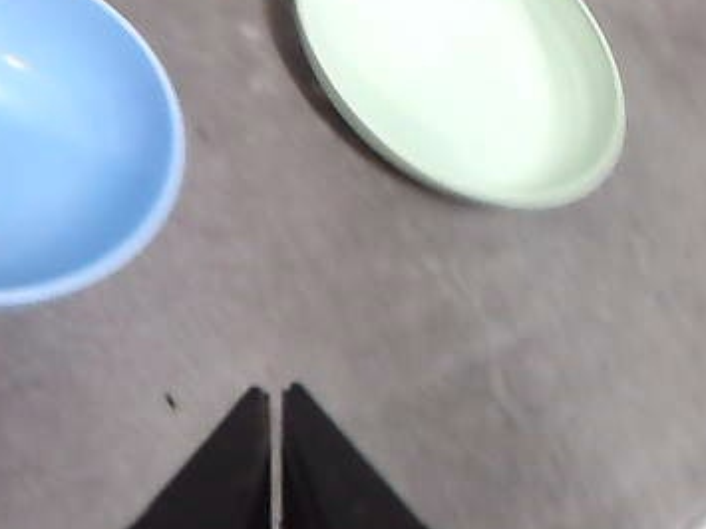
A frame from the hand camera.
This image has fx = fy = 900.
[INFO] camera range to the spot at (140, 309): 13.6 inches
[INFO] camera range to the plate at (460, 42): 19.6 inches
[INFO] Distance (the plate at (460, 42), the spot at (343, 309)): 7.4 inches
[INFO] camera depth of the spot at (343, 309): 15.4 inches
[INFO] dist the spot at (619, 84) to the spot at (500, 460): 9.2 inches
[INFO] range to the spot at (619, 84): 20.2 inches
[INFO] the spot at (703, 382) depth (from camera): 19.0 inches
